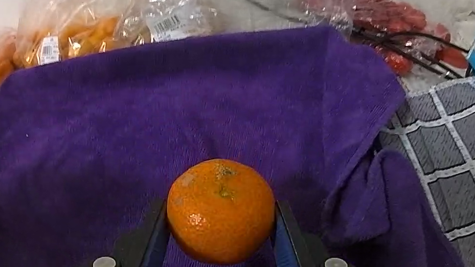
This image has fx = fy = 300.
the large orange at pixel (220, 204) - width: 1.5in
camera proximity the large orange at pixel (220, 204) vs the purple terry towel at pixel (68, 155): the large orange
